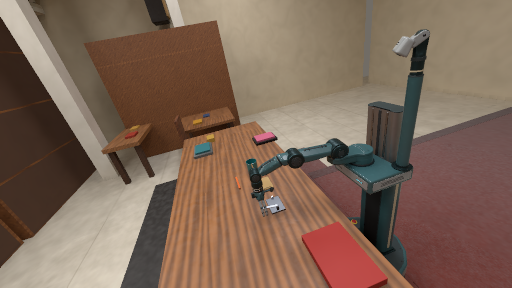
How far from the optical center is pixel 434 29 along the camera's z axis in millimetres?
4401

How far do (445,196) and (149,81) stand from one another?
4.682 m

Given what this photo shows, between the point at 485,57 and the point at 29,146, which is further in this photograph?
the point at 485,57

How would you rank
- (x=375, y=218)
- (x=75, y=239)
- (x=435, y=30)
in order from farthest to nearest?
(x=435, y=30)
(x=75, y=239)
(x=375, y=218)

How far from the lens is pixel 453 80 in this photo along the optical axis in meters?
4.324

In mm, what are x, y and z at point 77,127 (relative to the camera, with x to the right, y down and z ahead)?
(-2961, -274, 3274)

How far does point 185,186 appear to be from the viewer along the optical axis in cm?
163.1

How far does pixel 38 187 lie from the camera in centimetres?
289.1

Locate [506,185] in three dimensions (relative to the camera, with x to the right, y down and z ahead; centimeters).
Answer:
(249.3, 41.3, 196.4)

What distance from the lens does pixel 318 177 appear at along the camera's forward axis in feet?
8.573

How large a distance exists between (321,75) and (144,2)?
15.625 feet

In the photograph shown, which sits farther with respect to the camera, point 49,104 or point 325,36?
point 325,36

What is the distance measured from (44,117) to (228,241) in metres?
4.218

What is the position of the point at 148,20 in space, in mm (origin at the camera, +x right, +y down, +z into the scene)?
(-2374, -2727, 4358)

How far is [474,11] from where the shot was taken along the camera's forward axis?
3716 millimetres

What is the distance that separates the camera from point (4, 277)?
211.6 cm

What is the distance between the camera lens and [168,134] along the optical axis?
167.94 inches

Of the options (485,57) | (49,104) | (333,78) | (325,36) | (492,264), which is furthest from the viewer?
(333,78)

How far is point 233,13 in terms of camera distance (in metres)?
4.726

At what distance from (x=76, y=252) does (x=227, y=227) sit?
2291mm

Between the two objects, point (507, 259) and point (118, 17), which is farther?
point (118, 17)

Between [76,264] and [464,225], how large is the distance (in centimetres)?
375.2

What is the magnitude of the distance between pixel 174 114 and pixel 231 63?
2.073 m
